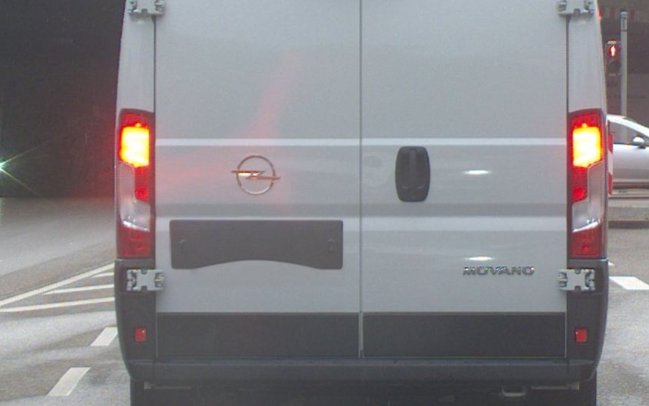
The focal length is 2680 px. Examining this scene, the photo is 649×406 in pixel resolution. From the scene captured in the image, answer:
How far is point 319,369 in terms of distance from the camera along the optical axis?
10.7m

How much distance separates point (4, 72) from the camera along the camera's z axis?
79.1 metres

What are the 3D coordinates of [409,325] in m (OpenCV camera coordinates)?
(0.34, 0.49, 10.74)

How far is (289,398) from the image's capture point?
11556 mm

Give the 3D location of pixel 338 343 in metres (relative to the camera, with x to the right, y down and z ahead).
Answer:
(0.06, 0.56, 10.78)

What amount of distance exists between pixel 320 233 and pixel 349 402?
1145 mm

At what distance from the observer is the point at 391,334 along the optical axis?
10.8 m

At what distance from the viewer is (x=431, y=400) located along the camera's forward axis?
11.2 meters

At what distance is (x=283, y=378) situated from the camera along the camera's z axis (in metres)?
10.7

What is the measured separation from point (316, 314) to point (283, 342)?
182mm

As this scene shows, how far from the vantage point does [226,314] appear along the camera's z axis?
35.7ft

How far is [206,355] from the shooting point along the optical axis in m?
10.8

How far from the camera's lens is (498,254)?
1081cm

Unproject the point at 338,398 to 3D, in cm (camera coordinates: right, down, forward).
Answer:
(6, 80, 1104)
